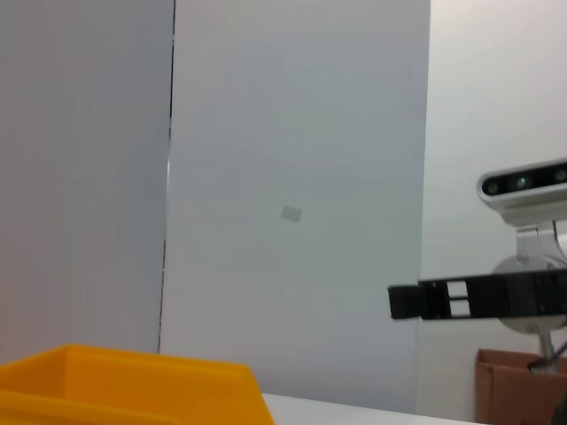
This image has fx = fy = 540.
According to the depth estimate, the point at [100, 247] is 69 cm from the camera.
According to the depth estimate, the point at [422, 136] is 82 cm from the camera.
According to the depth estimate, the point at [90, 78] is 66 cm from the camera.
